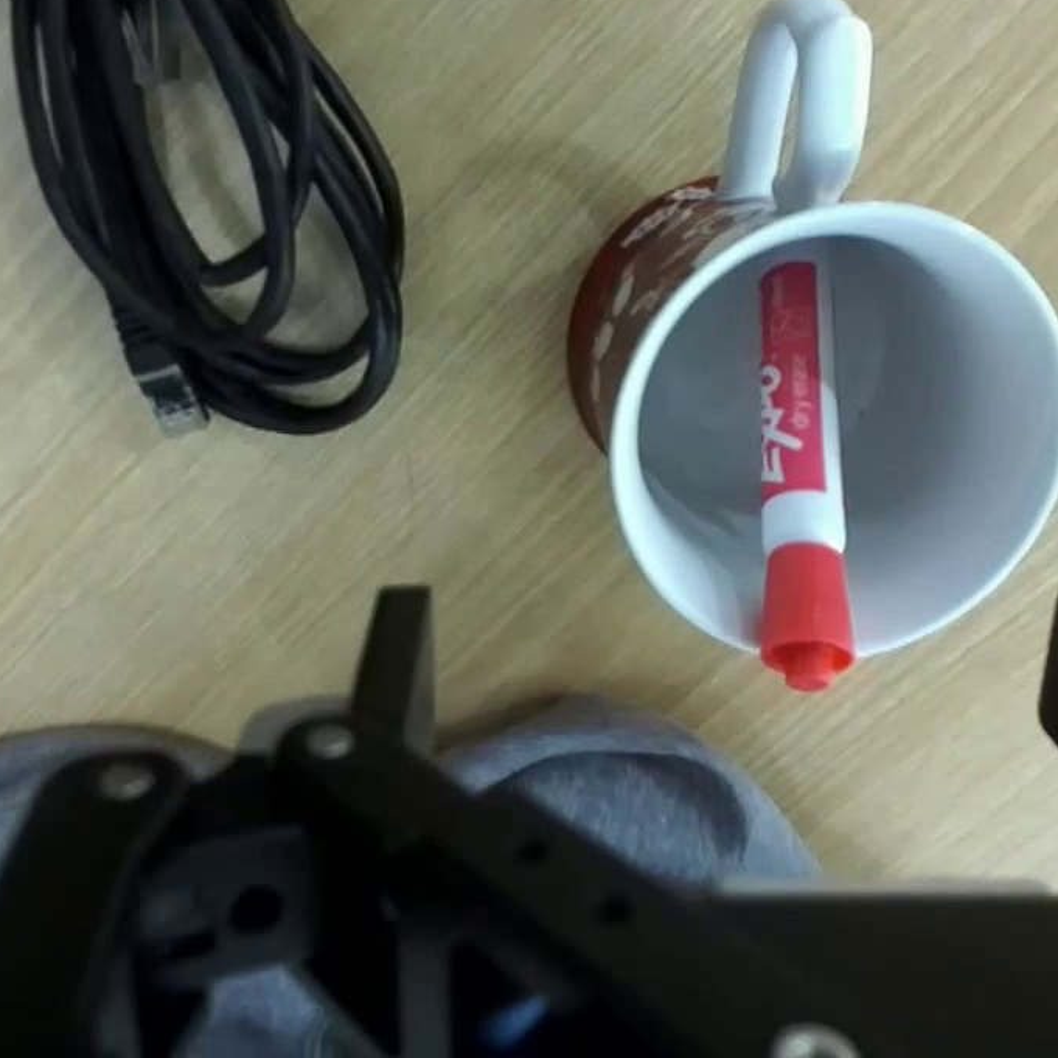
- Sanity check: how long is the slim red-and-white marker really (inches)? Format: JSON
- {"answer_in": 3.5}
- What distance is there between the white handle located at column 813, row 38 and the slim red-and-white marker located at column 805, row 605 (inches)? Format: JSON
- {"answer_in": 4.0}
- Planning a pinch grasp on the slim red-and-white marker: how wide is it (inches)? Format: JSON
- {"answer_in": 0.6}
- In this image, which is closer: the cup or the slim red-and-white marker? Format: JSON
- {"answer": "slim red-and-white marker"}
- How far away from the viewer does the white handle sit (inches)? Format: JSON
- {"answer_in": 8.0}
